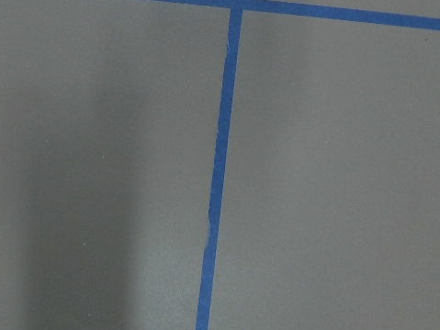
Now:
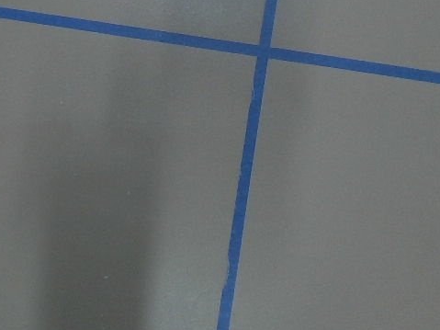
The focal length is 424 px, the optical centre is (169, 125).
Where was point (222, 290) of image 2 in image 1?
[204, 250]
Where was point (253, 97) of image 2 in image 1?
[229, 52]
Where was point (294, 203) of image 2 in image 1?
[274, 159]
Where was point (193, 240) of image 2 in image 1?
[172, 202]
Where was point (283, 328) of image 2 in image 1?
[267, 286]
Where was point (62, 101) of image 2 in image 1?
[27, 65]
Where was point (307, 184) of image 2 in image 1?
[287, 139]
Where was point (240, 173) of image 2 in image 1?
[217, 131]
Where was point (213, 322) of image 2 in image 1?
[196, 283]
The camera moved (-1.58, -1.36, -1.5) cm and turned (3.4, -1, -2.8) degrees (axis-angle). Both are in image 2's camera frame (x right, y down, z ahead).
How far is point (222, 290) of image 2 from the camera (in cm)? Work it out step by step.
In image 1: (204, 250)
Lens distortion: small
Corrected for the turn = (204, 250) rotated by (-3.4, 1, 2.8) degrees = (205, 280)
Disparity in x = 205 - 222 = -17 px
Pixels from centre = 205 - 169 = 36 px
Depth = (focal length * move right - pixels from centre * move ahead) / disparity = (424 * (-1.58) - 36 * (-1.5)) / (-17) = (-669.92 - (-54)) / (-17) = -615.92 / (-17) = 36.2 cm
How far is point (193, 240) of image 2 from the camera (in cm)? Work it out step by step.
In image 1: (172, 202)
Lens distortion: small
Corrected for the turn = (172, 202) rotated by (-3.4, 1, 2.8) degrees = (175, 229)
Disparity in x = 175 - 193 = -18 px
Pixels from centre = 175 - 169 = 6 px
Depth = (focal length * move right - pixels from centre * move ahead) / disparity = (424 * (-1.58) - 6 * (-1.5)) / (-18) = (-669.92 - (-9)) / (-18) = -660.92 / (-18) = 36.7 cm
